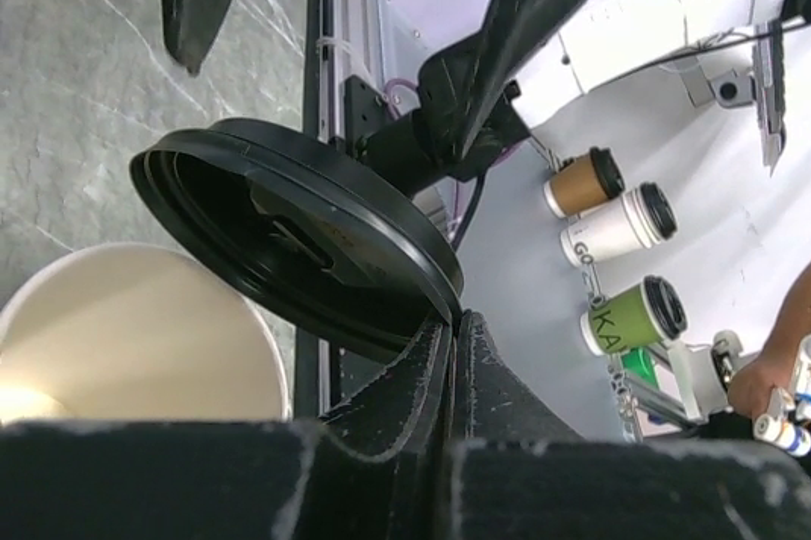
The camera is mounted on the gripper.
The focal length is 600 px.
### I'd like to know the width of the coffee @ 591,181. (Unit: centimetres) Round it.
Maybe 8 cm.

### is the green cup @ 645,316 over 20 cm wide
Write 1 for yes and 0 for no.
0

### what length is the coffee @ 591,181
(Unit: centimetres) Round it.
around 12 cm

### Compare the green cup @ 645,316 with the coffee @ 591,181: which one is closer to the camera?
Should be the green cup.

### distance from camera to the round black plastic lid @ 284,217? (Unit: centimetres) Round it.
Somewhere near 16 cm.

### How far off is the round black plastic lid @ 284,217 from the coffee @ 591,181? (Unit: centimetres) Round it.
Roughly 74 cm in a straight line.

